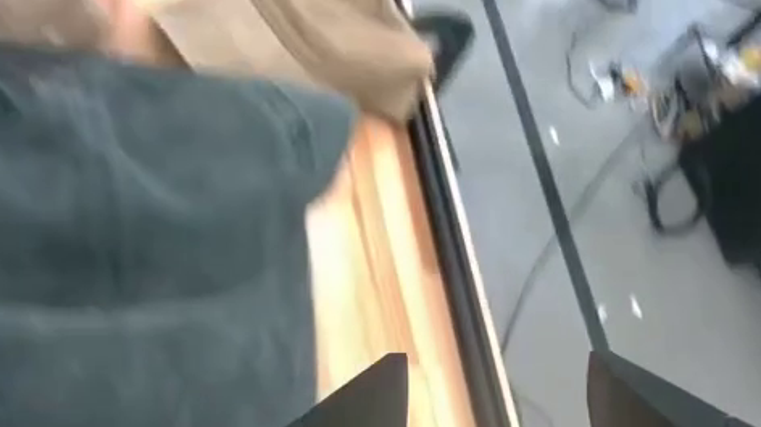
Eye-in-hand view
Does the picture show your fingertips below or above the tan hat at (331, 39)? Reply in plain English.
The fingertips appear below the tan hat at (331, 39) in the picture.
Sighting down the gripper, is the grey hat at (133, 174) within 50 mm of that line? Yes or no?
No.
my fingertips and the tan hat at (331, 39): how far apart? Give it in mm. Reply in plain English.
The distance separating the tan hat at (331, 39) from the fingertips is 389 mm.
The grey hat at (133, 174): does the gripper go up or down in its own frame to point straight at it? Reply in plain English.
In the gripper's frame, pointing straight at the grey hat at (133, 174) requires the gripper to move up.
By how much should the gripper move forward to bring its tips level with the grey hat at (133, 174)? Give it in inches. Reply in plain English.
The forward offset of the grey hat at (133, 174) from the gripper's fingertips along the approach axis is 2.4 in.
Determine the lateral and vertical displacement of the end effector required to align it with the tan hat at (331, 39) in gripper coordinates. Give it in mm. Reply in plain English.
Aligning the claw with the tan hat at (331, 39) in the tool frame takes 110 mm left and 93 mm up.
